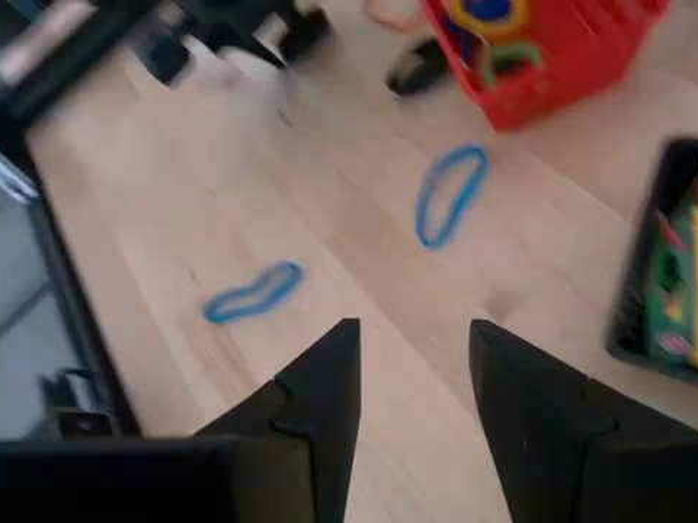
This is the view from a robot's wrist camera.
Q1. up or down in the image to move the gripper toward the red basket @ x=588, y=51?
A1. Up.

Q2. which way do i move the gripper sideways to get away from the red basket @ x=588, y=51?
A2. Left.

